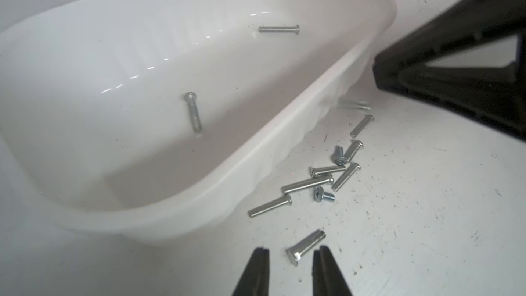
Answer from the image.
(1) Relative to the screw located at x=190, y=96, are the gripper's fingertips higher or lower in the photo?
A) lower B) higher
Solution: A
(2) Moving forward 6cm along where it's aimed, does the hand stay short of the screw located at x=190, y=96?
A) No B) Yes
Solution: B
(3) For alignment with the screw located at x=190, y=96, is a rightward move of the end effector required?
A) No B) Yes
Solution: A
